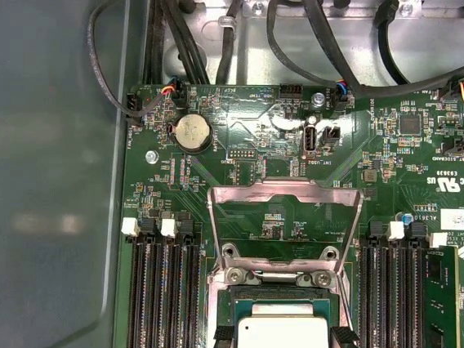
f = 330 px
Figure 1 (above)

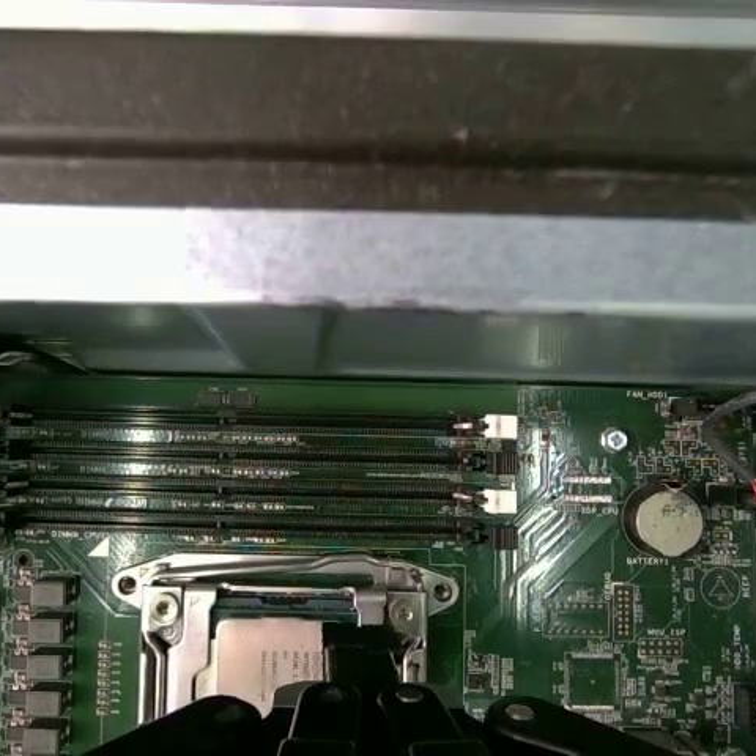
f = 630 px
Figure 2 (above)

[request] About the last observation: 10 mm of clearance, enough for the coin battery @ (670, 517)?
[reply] No.
